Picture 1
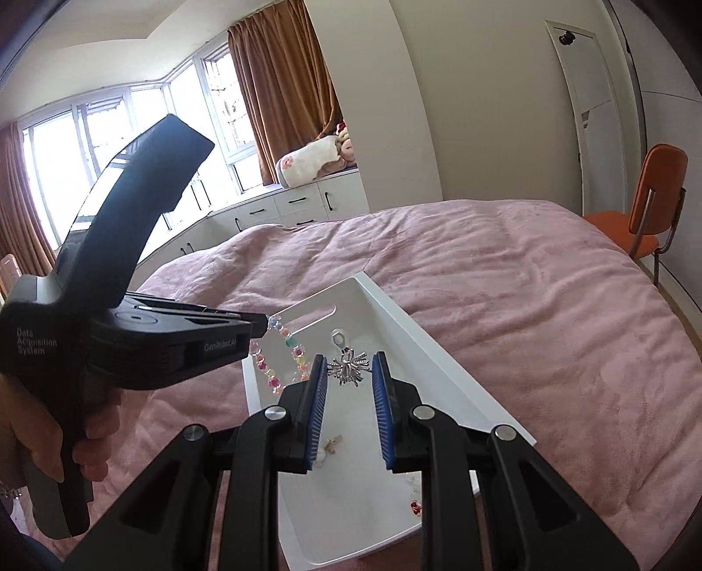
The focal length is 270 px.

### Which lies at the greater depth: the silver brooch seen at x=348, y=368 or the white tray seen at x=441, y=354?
The white tray

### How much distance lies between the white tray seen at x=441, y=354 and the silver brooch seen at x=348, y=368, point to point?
12.0 centimetres

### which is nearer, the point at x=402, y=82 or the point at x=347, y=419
The point at x=347, y=419

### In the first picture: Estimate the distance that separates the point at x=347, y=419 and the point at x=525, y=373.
21.7 centimetres

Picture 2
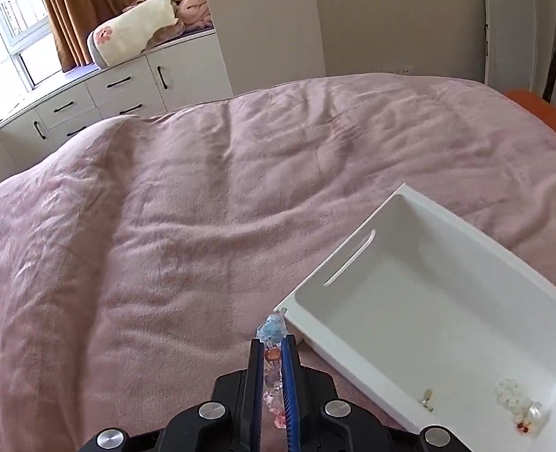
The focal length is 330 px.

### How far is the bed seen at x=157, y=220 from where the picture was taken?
45.2 centimetres

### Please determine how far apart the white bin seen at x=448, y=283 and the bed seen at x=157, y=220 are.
39.4 centimetres

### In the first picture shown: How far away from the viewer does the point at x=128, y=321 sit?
6.5 centimetres

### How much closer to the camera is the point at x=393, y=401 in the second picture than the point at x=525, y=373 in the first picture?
6.7 centimetres

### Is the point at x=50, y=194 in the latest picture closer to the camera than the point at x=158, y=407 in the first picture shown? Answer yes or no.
No

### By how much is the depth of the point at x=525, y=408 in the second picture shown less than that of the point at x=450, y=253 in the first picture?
28.5 centimetres

